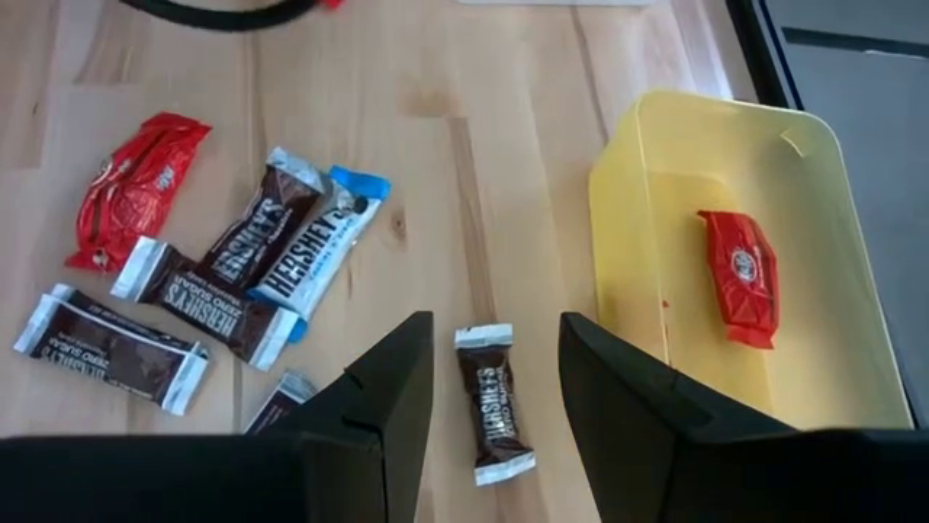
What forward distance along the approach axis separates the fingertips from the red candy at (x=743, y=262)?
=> 16.1 cm.
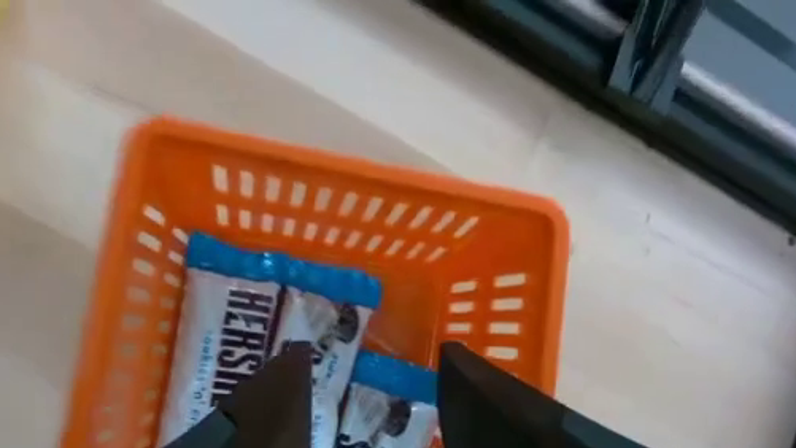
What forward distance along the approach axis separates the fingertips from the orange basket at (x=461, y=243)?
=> 5.4 cm.
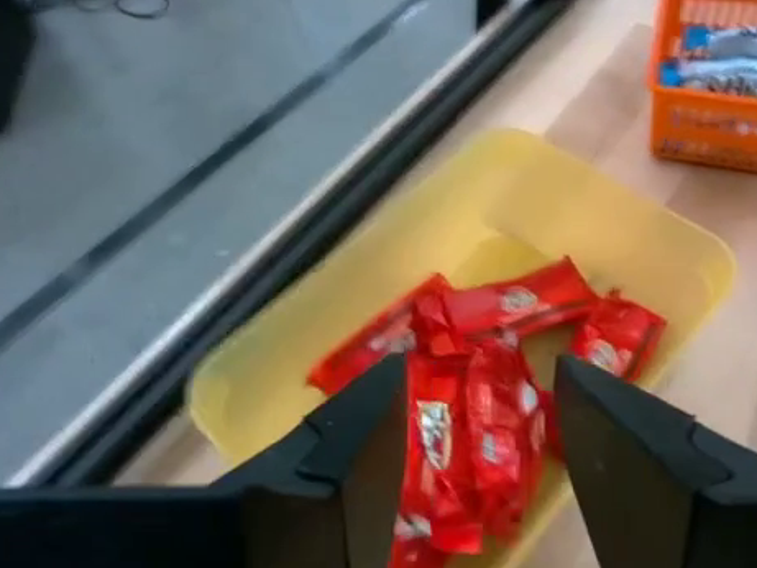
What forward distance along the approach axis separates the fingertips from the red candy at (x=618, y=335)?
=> 11.7 cm.
